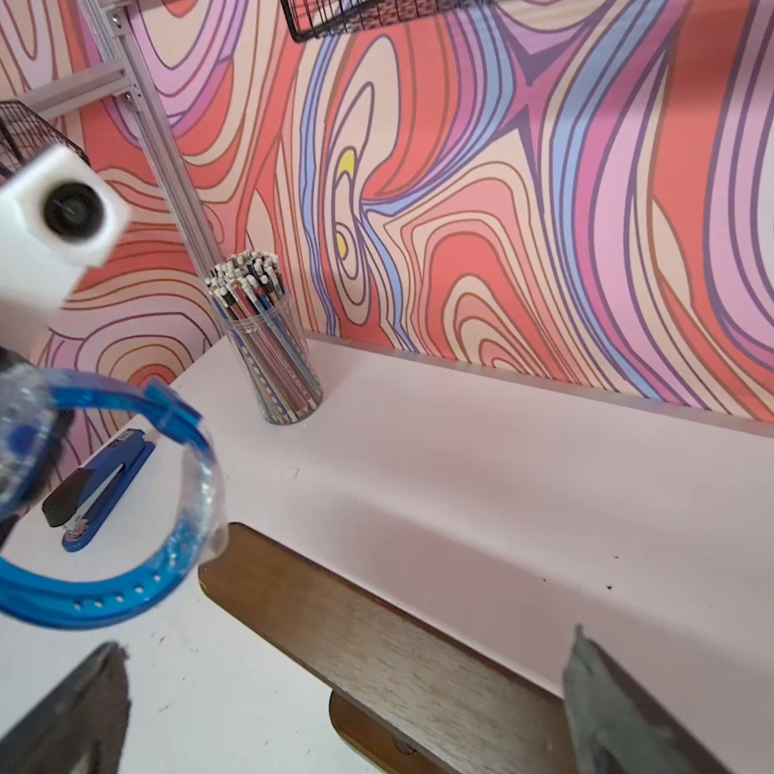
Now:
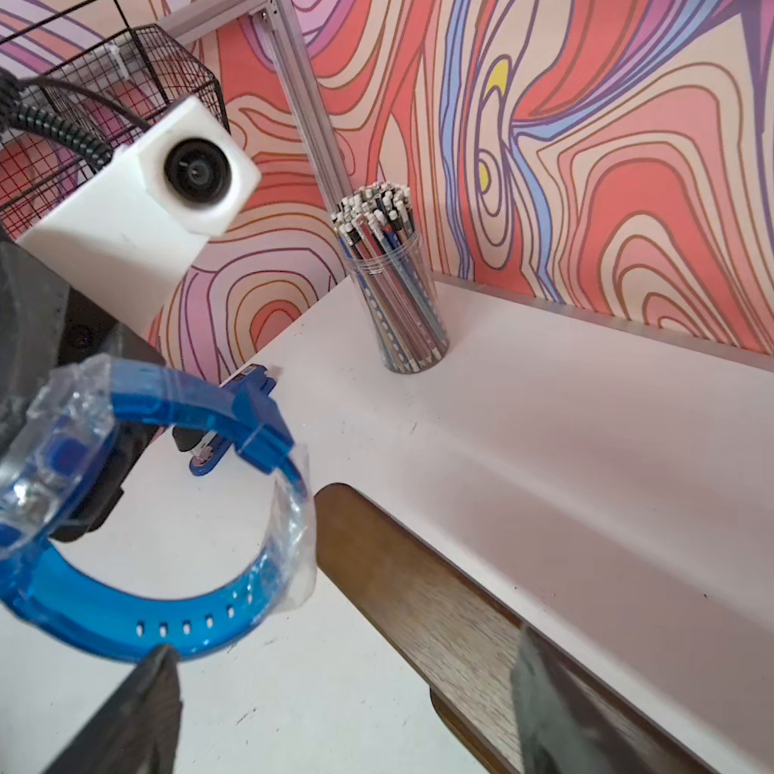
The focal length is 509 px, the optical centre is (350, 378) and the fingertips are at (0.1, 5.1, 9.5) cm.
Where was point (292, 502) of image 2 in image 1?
[203, 467]
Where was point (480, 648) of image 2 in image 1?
[369, 640]
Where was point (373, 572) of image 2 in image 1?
[270, 597]
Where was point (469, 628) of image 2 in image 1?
[358, 625]
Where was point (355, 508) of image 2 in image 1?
[249, 542]
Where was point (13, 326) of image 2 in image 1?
out of view
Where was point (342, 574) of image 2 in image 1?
[239, 604]
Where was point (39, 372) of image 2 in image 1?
out of view
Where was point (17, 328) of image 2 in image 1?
out of view
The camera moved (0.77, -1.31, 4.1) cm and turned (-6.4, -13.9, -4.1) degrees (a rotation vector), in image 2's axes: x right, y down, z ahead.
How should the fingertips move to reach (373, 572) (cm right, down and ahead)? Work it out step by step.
Same point in image 1: (270, 597)
Lens distortion: small, but non-square pixels can throw off triangulation
Depth by eye ≈ 26.9 cm
Right of the camera ≈ 1.2 cm
Down from the camera ≈ 9.6 cm
From the fingertips = (right, down, depth) - fingertips = (1.2, 9.6, 26.9) - (0.1, 5.1, 9.5) = (1.1, 4.5, 17.4) cm
Would closing now pinch that exact spot? no
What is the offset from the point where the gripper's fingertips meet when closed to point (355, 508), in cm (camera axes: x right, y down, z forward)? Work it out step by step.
Same point in image 1: (249, 542)
Lens distortion: small, but non-square pixels can throw off triangulation
Depth by eye ≈ 29.5 cm
Right of the camera ≈ 0.3 cm
Down from the camera ≈ 7.0 cm
From the fingertips = (right, down, depth) - fingertips = (0.3, 7.0, 29.5) - (0.1, 5.1, 9.5) = (0.2, 1.9, 20.0) cm
Would closing now pinch that exact spot? no
